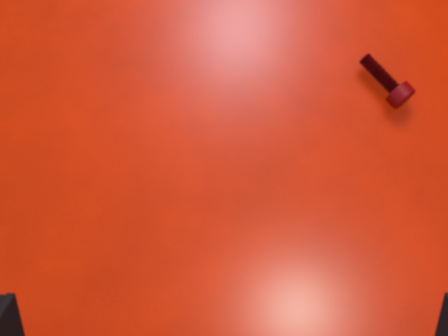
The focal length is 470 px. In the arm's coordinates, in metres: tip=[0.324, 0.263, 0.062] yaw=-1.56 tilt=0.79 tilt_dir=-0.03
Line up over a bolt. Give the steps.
Bolt: pixel (388, 82)
Going straight down, the gripper lands at: (221, 328)
Offset right in the picture ~ 0.090 m
Offset up in the picture ~ 0.127 m
Picture right, in the arm's axes = (cos(yaw), sin(yaw)) = (cos(-1.56), sin(-1.56)) = (0.011, -1.000)
Picture up, in the arm's axes = (-sin(yaw), cos(yaw)) = (1.000, 0.011)
Move = offset right * picture right + offset up * picture up = 0.090 * (0.011, -1.000) + 0.127 * (1.000, 0.011) = (0.128, -0.089) m
Goal = tip + move = (0.324, 0.263) + (0.128, -0.089) = (0.452, 0.174) m
Length of the move = sqrt(0.128**2 + (-0.089)**2) = 0.156 m
Lined up before the move (within 0.02 m)? 0.156 >= 0.02, so no
